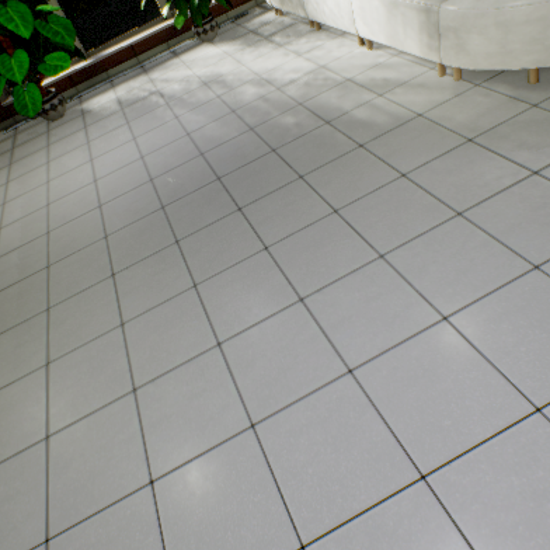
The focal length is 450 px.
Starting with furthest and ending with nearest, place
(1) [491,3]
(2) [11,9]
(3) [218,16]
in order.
(3) [218,16]
(2) [11,9]
(1) [491,3]

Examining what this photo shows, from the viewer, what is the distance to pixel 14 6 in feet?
14.6

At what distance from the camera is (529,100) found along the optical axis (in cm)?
305

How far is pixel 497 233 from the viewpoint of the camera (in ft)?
7.88

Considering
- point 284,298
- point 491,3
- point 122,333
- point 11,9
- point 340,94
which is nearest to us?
point 284,298

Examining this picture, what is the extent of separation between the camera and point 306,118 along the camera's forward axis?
12.3 feet

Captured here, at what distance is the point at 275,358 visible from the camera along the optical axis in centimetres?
227

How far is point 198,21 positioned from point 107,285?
14.2 feet

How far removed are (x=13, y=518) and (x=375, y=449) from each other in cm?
166

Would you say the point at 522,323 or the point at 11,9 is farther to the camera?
the point at 11,9

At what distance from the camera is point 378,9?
12.1ft

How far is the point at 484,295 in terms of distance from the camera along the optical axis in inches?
86.3

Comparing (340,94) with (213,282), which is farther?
(340,94)

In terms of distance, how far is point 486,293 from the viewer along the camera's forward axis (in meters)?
2.19

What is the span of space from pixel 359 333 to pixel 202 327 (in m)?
0.86

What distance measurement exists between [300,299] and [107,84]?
17.2 feet

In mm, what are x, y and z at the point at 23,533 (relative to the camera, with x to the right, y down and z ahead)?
(-1125, 1136, 2039)

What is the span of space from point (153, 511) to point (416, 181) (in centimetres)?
227

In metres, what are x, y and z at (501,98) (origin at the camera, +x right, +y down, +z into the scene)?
(1.56, -1.24, 3.15)

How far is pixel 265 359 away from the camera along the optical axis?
228cm

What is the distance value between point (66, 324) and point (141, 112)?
3035 millimetres

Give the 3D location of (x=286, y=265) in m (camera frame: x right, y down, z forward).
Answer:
(0.06, -0.07, 2.67)

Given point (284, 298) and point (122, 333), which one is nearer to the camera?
point (284, 298)
